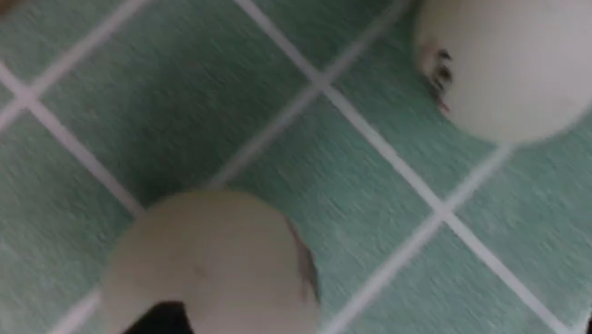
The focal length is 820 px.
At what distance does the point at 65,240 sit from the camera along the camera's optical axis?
17.6cm

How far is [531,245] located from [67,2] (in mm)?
116

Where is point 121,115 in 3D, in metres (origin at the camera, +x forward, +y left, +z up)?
(0.180, 0.037, 0.011)

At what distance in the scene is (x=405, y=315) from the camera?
180 mm

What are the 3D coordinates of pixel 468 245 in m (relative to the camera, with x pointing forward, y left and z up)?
(0.183, -0.039, -0.018)

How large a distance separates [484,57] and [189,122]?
0.07 meters

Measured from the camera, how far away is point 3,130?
177 mm

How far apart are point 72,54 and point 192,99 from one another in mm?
27

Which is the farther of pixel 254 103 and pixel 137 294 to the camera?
pixel 254 103

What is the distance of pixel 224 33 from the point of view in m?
0.18

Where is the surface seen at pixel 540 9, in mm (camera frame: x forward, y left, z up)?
(154, -47, 30)

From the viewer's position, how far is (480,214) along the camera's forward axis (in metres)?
0.18

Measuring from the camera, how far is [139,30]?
0.18 meters

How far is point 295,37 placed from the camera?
0.19 meters

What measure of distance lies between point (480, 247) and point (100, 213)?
8.3 centimetres

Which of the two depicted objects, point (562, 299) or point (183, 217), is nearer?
point (183, 217)

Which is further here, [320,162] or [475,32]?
[320,162]

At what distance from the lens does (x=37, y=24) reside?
18.1cm

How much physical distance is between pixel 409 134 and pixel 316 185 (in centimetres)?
2.4

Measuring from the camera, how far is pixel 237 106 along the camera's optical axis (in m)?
0.18

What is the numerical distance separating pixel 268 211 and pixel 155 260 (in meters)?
0.02
